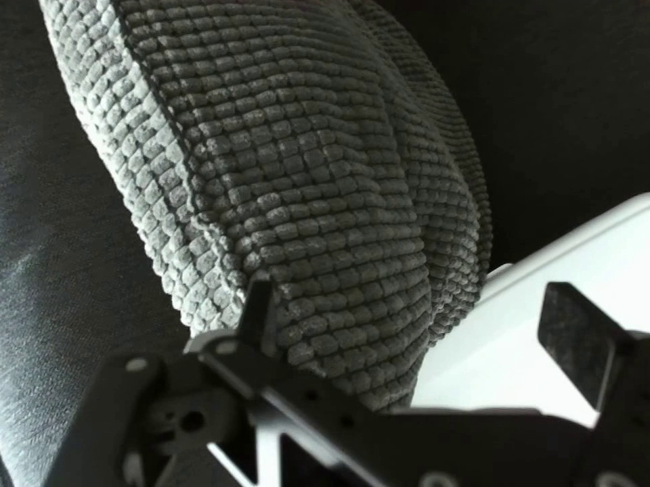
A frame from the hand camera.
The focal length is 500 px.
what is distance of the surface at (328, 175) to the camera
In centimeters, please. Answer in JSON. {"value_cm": 27.7}
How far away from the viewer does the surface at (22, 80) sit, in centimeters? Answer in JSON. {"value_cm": 46.9}
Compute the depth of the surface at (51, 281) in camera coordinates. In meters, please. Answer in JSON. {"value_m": 0.393}
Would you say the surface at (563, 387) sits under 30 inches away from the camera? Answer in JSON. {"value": true}
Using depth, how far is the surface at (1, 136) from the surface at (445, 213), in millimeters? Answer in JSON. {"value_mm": 402}
